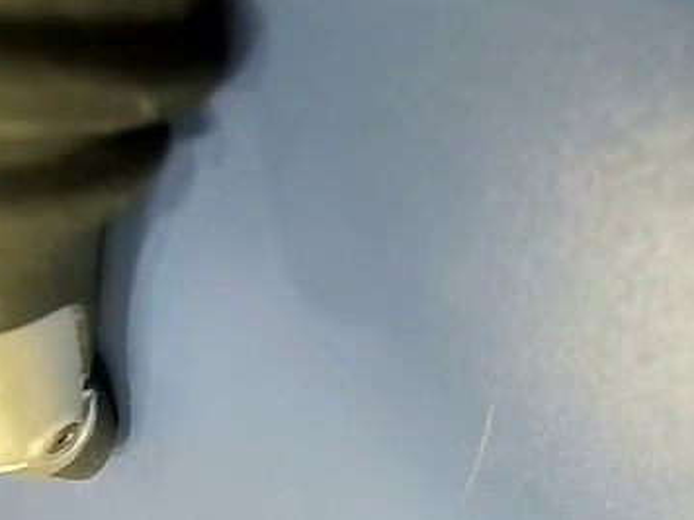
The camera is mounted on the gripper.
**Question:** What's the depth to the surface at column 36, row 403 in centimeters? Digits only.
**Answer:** 9.6

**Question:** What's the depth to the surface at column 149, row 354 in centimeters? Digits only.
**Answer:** 9.3

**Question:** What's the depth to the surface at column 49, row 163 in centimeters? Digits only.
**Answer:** 7.0

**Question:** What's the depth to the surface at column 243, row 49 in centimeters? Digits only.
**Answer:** 6.7

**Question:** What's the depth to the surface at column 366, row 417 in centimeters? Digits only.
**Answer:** 7.4

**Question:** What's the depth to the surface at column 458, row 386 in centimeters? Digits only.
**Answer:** 6.6

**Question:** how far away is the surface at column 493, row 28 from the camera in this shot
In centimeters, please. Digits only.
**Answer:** 5.3

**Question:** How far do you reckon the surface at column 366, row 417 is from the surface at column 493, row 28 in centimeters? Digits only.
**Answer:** 4.5

